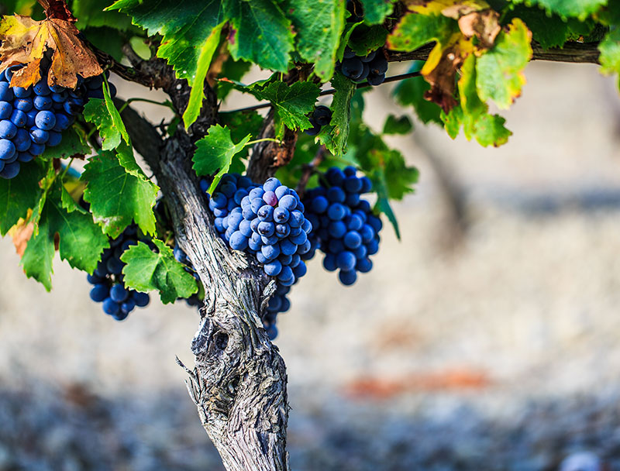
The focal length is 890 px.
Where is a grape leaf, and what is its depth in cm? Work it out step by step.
Position in the image: (70, 240)
Edges: (36, 279), (81, 213)
Apparent span = sqrt((81 - 36)**2 + (279 - 213)**2) = 80 px
True span ~ 7.9 cm
Depth = focal length * true span / apparent span = 890 * 7.9 / 80 = 87.9 cm
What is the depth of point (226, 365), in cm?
78.7
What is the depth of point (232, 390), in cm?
79.8
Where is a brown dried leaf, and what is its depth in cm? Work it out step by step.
Position in the image: (481, 26)
Edges: (459, 19), (498, 32)
Apparent span = sqrt((498 - 459)**2 + (32 - 19)**2) = 41 px
True span ~ 3.2 cm
Depth = focal length * true span / apparent span = 890 * 3.2 / 41 = 69.5 cm
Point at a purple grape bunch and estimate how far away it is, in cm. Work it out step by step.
Position in the image: (265, 232)
Edges: (239, 175), (290, 304)
Apparent span = sqrt((290 - 239)**2 + (304 - 175)**2) = 139 px
True span ~ 12.4 cm
Depth = focal length * true span / apparent span = 890 * 12.4 / 139 = 79.4 cm
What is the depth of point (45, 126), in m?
0.797
